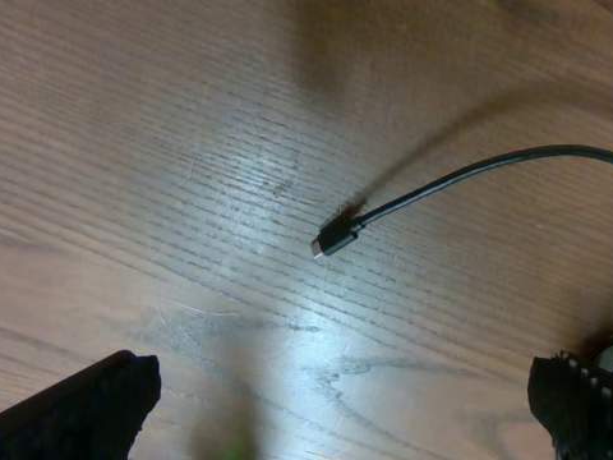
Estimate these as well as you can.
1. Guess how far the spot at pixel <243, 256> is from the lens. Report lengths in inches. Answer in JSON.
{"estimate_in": 8.8}
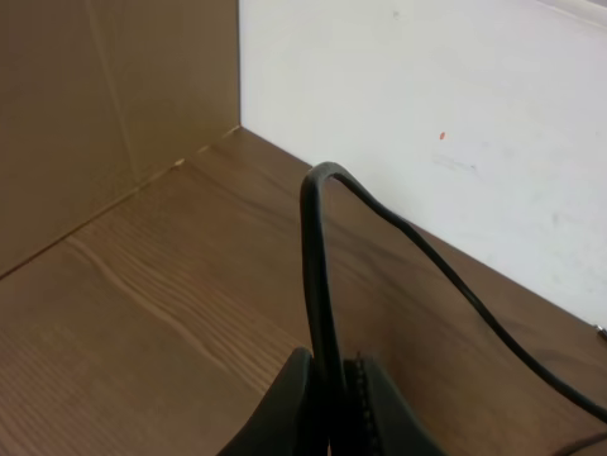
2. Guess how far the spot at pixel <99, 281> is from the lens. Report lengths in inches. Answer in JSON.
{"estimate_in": 21.3}
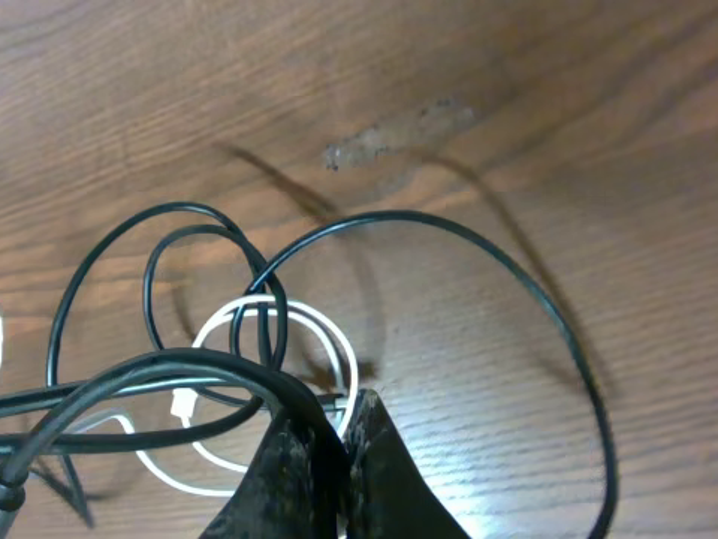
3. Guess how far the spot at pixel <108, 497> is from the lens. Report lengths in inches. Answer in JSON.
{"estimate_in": 11.4}
